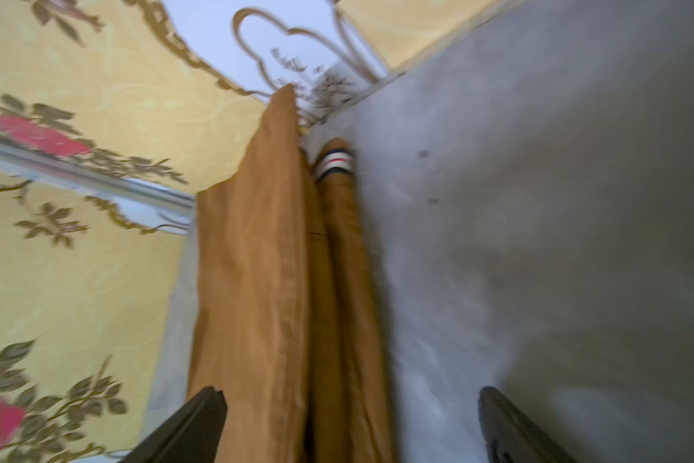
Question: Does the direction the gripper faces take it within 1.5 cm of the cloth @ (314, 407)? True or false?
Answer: False

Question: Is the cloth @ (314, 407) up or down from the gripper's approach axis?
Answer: You'd move down.

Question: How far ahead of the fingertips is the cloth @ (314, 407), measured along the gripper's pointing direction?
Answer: 2.2 cm or so.

